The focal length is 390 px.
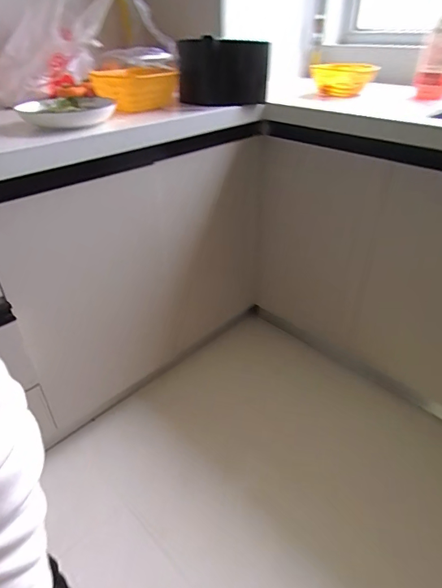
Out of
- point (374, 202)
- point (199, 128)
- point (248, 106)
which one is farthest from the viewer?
point (374, 202)

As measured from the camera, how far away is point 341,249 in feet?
4.263

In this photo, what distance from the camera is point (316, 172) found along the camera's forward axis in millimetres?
1142

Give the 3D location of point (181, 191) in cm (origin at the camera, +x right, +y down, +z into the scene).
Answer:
(-11.5, -30.3, 113.6)

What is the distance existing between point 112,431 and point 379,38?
1688 mm

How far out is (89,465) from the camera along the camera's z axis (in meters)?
1.084

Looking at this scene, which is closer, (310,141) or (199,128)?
(199,128)

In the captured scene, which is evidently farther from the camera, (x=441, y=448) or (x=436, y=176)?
(x=441, y=448)

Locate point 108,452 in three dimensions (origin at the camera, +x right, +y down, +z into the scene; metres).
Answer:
(-0.327, 0.459, 1.121)

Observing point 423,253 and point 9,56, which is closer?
point 9,56

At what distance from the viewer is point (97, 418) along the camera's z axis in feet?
3.837

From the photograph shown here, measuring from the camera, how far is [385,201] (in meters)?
1.089

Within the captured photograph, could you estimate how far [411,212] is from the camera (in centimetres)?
105.6

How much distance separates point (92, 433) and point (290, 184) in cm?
97.0

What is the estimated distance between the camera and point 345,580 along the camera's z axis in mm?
870

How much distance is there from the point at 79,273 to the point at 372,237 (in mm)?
879

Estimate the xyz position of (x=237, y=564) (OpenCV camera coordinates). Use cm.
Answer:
(4.0, 65.5, 93.6)

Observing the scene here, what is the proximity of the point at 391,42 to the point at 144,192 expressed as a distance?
120.4 centimetres

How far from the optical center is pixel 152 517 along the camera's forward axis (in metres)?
1.016

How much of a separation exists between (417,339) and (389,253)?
28.3 centimetres

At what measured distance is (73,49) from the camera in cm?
104.8

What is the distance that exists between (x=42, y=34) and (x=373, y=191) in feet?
3.039

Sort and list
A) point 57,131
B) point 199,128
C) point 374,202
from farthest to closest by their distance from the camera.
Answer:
point 374,202, point 199,128, point 57,131
